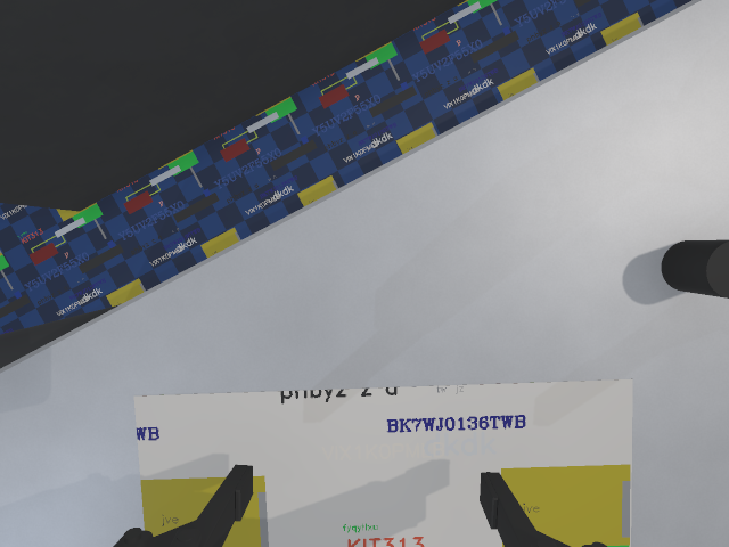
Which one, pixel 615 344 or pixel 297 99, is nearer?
pixel 615 344

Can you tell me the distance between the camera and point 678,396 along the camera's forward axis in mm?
174

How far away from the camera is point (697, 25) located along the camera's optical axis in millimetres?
163

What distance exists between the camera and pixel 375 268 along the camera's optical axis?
171 millimetres

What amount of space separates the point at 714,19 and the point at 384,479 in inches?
8.97

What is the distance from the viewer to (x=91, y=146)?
62.1cm

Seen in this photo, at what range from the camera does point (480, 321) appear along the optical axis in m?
0.172

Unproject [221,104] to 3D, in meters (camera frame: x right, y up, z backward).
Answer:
(-0.240, 0.284, -0.696)

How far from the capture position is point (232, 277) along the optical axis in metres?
0.172

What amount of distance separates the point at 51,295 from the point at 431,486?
930 millimetres

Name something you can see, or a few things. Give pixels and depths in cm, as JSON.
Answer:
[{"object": "cap", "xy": [698, 267], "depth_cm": 15.0}]

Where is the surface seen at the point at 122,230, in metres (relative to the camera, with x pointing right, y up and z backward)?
(-0.480, 0.085, -0.822)

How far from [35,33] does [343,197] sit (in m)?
0.422

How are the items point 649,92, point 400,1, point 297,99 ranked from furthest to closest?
point 297,99 → point 400,1 → point 649,92

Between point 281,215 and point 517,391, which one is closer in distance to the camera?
point 517,391

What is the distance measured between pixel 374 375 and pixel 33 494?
0.156 m

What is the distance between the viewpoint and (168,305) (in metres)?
0.173

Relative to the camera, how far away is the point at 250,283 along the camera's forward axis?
0.172m
